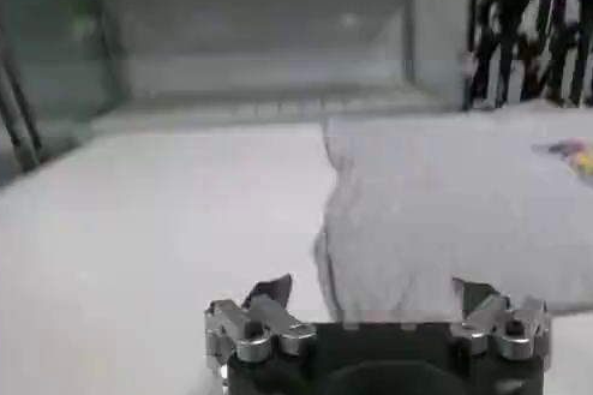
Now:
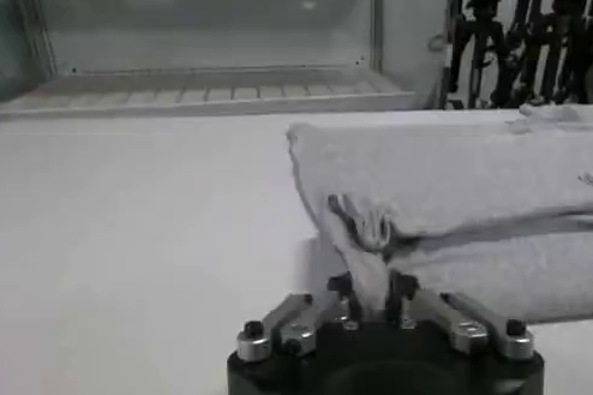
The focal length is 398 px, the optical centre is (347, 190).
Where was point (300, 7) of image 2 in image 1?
[339, 27]
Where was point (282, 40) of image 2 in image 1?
[323, 57]
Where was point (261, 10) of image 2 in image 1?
[303, 31]
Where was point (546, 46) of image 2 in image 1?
[574, 51]
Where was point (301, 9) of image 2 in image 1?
[340, 28]
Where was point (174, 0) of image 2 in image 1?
[229, 26]
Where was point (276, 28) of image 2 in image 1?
[317, 46]
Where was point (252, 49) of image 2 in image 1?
[296, 66]
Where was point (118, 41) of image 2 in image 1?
[182, 64]
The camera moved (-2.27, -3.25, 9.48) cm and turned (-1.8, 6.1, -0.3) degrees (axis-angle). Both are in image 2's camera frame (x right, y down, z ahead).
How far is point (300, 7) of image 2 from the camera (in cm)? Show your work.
Same point in image 1: (339, 27)
Lens distortion: small
With the camera's turn undone = (339, 27) rotated by (1.8, -6.1, 0.3) degrees = (297, 11)
Parallax in y = 11 − 7 = 4 px, too small to triangulate
Estimated depth ≈ 116.2 cm
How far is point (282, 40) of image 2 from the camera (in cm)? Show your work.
Same point in image 1: (323, 57)
Lens distortion: small
With the camera's turn undone = (323, 57) rotated by (1.8, -6.1, 0.3) degrees = (280, 41)
Parallax in x = 280 − 282 = -2 px, too small to triangulate
Estimated depth ≈ 118.9 cm
